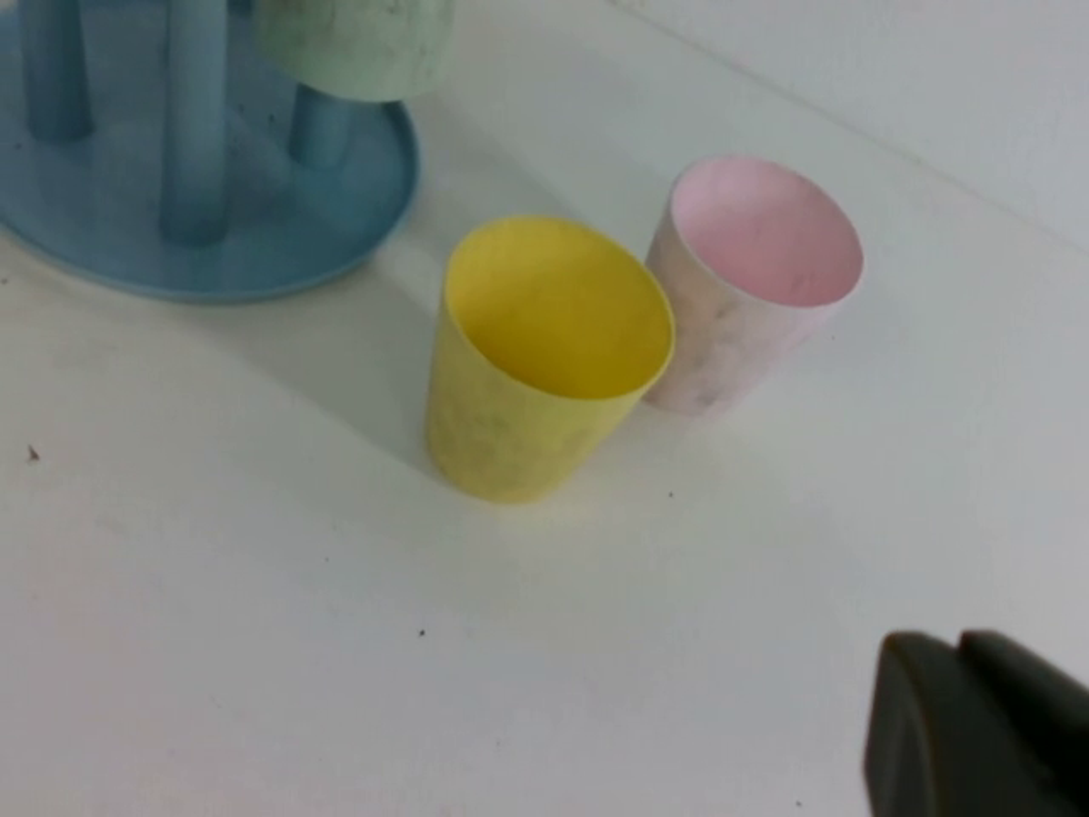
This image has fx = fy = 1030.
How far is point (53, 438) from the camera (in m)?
0.344
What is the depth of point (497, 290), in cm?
36.0
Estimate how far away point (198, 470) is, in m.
0.352
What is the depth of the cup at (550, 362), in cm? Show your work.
True size ≈ 9.9 cm
Opposite edges: (528, 499), (574, 224)
Apparent size = √((574 - 528)² + (499 - 224)²) = 279 px
Depth = focal length · true size / apparent size = 1030 · 9.9 / 279 = 36.5 cm
